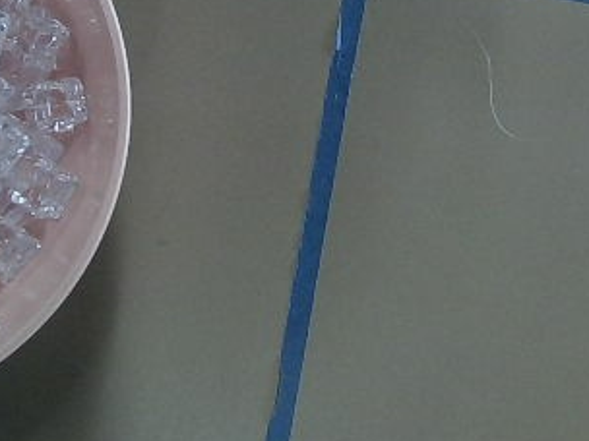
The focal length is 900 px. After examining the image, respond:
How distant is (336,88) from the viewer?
387 mm

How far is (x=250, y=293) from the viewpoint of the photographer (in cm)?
38.9

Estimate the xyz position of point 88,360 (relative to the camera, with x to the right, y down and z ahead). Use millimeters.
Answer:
(-88, 60, 384)

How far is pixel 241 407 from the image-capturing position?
1.284 feet

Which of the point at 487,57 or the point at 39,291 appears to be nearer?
the point at 39,291

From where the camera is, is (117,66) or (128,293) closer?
(117,66)

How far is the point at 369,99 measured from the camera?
1.274 feet

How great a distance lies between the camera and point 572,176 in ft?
1.308

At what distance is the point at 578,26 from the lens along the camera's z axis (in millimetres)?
395

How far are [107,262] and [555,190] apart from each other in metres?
0.196

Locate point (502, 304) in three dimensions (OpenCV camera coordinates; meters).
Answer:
(0.089, 0.036, 0.399)

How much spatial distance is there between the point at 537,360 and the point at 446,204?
0.078m

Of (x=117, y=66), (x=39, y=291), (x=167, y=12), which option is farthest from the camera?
(x=167, y=12)

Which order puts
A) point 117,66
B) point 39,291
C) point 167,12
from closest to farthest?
1. point 117,66
2. point 39,291
3. point 167,12

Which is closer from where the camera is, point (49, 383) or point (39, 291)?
point (39, 291)

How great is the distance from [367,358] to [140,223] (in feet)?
0.372

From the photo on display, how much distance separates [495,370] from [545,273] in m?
0.047

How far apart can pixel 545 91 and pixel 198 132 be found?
0.152 meters

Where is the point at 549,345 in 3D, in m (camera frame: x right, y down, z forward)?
(0.109, 0.053, 0.402)

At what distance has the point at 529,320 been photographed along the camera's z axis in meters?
0.401

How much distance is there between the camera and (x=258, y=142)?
38.5cm

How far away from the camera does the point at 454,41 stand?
390mm

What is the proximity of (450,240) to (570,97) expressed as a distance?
0.268ft
